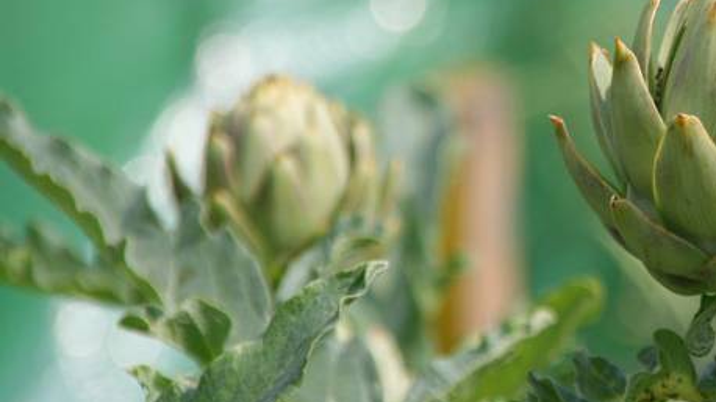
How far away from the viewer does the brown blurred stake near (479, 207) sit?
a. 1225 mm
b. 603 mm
a.
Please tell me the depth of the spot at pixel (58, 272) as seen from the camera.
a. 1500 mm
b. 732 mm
b.
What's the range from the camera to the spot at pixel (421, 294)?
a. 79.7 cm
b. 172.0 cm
a.
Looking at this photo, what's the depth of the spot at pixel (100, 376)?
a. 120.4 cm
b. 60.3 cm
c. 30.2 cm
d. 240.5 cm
a.
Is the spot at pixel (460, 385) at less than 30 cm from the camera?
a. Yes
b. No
b.
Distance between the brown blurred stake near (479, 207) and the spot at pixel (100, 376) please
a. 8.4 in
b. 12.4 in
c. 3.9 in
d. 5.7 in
a.
